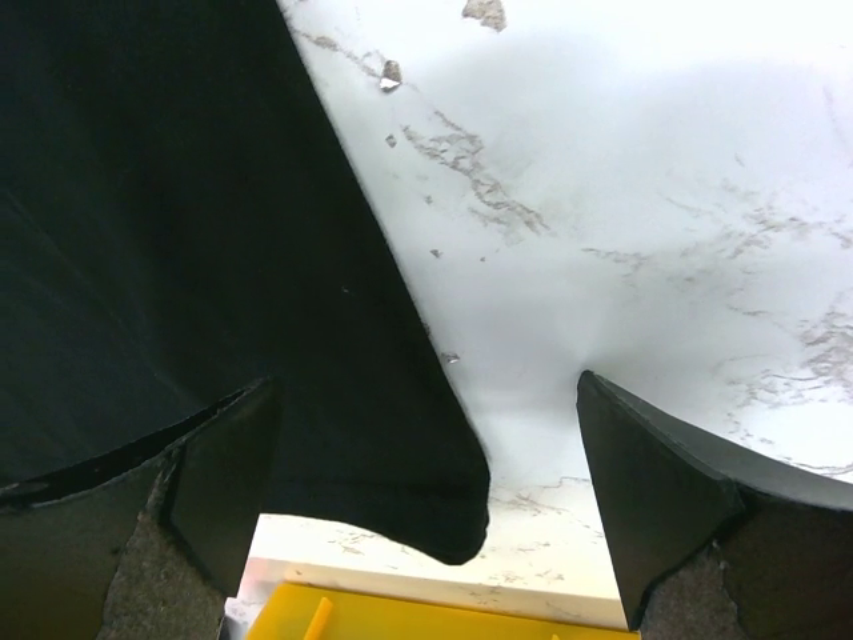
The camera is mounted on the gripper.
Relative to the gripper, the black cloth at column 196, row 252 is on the left.
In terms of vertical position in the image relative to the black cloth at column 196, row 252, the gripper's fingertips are further down.
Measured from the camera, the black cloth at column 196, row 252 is 16.1 cm away.
